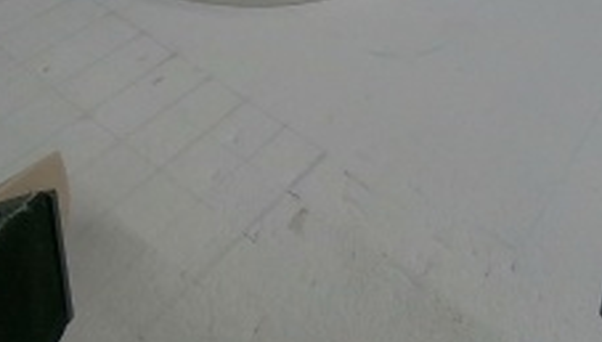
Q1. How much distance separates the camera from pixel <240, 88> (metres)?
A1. It's 0.229 m away.

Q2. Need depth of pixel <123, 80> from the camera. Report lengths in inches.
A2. I'd estimate 8.8 in.

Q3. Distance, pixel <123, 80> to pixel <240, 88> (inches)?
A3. My estimate is 1.8 in.

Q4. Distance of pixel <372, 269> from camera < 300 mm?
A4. Yes

